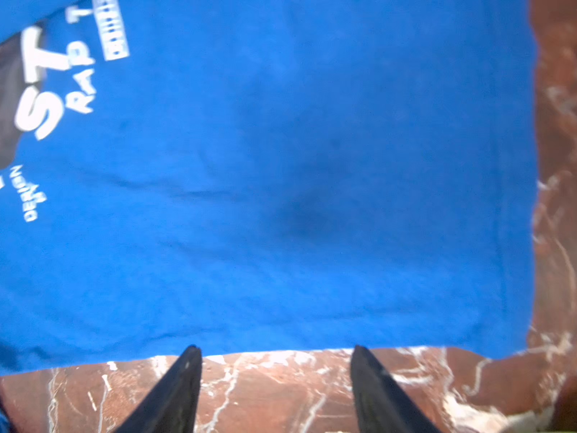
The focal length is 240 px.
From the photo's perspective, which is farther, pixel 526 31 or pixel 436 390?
pixel 436 390

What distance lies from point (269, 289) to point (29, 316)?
0.177m

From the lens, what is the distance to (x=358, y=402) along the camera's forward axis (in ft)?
0.285

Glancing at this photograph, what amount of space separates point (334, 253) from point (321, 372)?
78mm

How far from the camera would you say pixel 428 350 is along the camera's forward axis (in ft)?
0.522

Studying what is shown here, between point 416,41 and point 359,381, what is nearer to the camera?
point 359,381

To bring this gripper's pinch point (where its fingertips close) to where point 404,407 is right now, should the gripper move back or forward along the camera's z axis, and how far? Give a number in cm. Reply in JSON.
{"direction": "back", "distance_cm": 2.8}

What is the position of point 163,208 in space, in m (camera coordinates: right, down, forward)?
(-0.081, -0.005, 0.152)

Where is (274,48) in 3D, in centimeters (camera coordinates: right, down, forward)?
(-0.8, -8.9, 13.9)

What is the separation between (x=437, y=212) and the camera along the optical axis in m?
0.147

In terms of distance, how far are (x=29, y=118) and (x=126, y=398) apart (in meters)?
0.195

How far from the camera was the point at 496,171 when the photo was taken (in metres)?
0.143

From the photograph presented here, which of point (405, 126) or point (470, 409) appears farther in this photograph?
point (470, 409)

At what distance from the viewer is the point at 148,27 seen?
0.455 ft

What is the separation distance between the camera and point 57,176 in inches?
5.97

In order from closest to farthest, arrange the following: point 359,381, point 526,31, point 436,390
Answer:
point 359,381, point 526,31, point 436,390

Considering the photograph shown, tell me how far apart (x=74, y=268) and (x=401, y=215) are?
0.218m

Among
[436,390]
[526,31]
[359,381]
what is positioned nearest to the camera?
[359,381]

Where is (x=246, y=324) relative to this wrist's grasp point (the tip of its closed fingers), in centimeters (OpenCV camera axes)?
(-2.2, 1.7, 6.7)

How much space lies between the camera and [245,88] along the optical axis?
0.466 ft

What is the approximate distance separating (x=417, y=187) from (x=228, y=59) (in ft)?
0.426

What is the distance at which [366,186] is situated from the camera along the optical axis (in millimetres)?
147

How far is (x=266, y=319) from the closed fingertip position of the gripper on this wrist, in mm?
67

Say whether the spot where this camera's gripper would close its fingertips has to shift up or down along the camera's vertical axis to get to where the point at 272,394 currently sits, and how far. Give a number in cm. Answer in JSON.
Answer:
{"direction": "down", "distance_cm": 6.5}

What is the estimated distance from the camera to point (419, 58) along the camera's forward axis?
137 mm

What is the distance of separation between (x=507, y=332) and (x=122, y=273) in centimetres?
24.7

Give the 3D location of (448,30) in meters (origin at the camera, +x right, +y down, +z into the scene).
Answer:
(0.084, -0.092, 0.134)
